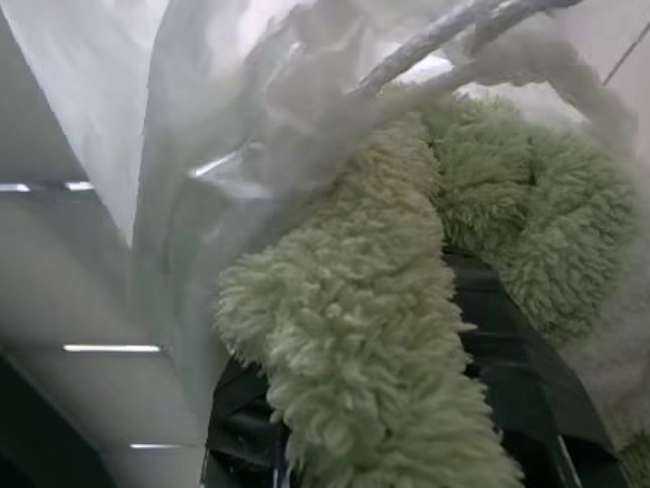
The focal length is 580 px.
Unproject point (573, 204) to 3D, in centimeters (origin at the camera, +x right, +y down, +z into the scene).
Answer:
(3.8, -0.6, 8.8)

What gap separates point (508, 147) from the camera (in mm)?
91

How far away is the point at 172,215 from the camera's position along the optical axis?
93 millimetres

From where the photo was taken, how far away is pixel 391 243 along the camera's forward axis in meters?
0.07

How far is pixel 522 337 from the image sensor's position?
0.07m

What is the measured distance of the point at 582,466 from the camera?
6.1 cm

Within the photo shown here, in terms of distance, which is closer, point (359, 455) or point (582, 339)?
point (359, 455)

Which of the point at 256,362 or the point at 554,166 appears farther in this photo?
the point at 554,166

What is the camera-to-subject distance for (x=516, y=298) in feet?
0.28

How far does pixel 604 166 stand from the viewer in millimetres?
88

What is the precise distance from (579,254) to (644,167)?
19 mm

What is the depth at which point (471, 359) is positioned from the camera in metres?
0.06

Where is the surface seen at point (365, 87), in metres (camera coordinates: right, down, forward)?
(0.005, -0.021, 0.076)

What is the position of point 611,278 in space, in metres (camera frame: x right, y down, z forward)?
(0.042, 0.005, 0.086)

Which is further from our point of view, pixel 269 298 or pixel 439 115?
pixel 439 115

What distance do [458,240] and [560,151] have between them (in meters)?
0.02

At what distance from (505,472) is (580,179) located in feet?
0.16

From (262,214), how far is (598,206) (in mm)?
50

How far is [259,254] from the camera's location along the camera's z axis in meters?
0.07

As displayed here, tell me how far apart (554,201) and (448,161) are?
17mm

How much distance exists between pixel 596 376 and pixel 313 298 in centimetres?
5.0
